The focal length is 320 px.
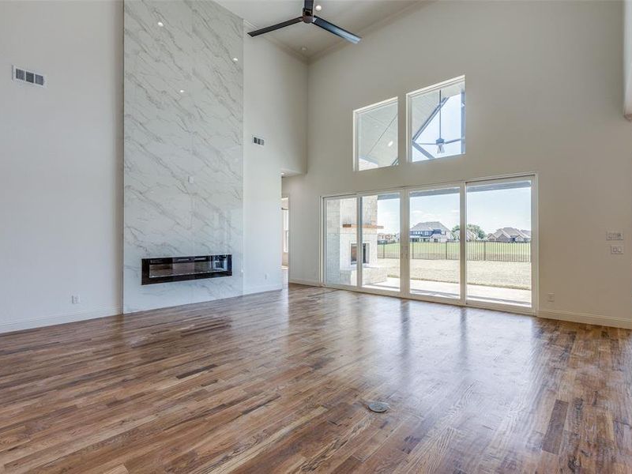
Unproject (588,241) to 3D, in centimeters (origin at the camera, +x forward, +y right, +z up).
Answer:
(472, 400, -6)

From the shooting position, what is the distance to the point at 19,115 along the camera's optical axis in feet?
14.3

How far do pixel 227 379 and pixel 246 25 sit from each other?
7.21 m

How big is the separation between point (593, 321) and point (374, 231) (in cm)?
400

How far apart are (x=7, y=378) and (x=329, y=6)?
24.4 feet

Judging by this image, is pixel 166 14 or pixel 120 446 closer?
pixel 120 446

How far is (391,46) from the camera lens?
22.3 ft

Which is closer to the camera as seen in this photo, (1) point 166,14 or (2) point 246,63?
(1) point 166,14

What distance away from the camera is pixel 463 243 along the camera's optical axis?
5.86 meters

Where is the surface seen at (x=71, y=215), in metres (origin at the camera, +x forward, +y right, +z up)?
(4.78, -3.63, 0.32)

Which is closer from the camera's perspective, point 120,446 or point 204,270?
point 120,446

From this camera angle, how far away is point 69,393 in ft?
8.61

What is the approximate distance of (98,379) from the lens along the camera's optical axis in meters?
2.89

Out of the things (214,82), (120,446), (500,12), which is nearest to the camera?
(120,446)

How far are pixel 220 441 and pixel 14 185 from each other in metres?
4.58

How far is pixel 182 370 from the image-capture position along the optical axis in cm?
308

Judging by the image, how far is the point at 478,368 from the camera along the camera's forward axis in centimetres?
308

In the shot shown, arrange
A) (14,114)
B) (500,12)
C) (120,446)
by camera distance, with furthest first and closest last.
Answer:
(500,12), (14,114), (120,446)

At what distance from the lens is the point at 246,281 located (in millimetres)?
7132

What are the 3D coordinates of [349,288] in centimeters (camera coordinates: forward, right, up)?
(756, 79, -121)

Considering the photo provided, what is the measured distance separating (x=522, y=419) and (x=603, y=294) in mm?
3634

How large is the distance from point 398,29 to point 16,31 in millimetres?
6388

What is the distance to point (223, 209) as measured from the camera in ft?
21.7
